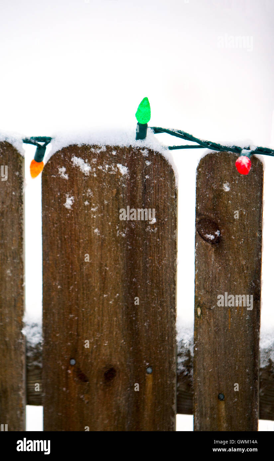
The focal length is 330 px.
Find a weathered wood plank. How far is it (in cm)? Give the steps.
Location: (109, 291)
Edges: (106, 148), (109, 429)
Size in pixels = √((109 − 106)² + (429 − 148)²) = 281 px
Real size ≈ 29.5 cm
Distance = focal length × real size ÷ size in pixels = 330 × 29.5 ÷ 281 = 34.6 cm
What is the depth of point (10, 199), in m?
0.346
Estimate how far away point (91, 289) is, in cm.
34.3
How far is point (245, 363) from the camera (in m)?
0.340
